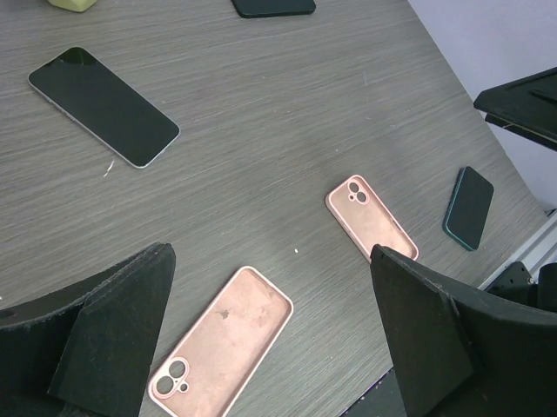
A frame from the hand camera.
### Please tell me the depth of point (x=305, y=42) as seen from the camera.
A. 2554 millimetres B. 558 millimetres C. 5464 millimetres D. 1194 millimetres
B.

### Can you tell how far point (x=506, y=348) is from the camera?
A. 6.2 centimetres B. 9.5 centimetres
A.

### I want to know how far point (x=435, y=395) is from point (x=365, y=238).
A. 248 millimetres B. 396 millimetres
B.

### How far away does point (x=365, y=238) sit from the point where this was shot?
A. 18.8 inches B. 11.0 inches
A.

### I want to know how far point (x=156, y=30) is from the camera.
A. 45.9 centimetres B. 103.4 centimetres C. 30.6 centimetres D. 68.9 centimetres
A.

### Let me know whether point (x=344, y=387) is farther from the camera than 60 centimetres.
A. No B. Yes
A.

